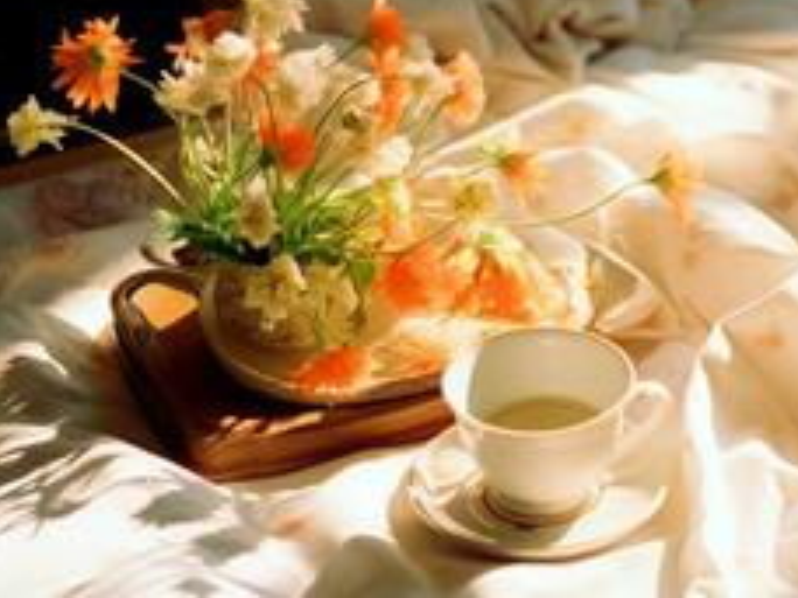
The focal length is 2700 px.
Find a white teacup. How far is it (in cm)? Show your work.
Location: (547, 417)
Endpoints: (463, 435), (670, 393)
Size in the image = √((670 - 463)² + (435 - 393)²) = 211 px
Actual size ≈ 11.9 cm
Depth = focal length × actual size / size in the image = 2700 × 11.9 / 211 = 152.3 cm
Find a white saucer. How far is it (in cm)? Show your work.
Location: (502, 536)
Endpoints: (404, 491), (652, 515)
Size in the image = √((652 - 404)² + (515 - 491)²) = 249 px
Actual size ≈ 14.3 cm
Depth = focal length × actual size / size in the image = 2700 × 14.3 / 249 = 155.1 cm
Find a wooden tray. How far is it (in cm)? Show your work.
Location: (236, 410)
Endpoints: (117, 347), (425, 438)
Size in the image = √((425 - 117)² + (438 - 347)²) = 321 px
Actual size ≈ 19.0 cm
Depth = focal length × actual size / size in the image = 2700 × 19.0 / 321 = 159.8 cm
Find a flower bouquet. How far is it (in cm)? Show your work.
Location: (330, 194)
Endpoints: (64, 40), (582, 319)
Size in the image = √((582 - 64)² + (319 - 40)²) = 588 px
Actual size ≈ 33.7 cm
Depth = focal length × actual size / size in the image = 2700 × 33.7 / 588 = 154.7 cm
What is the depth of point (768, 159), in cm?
180.2
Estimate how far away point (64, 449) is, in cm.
154.1
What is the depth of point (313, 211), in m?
1.538
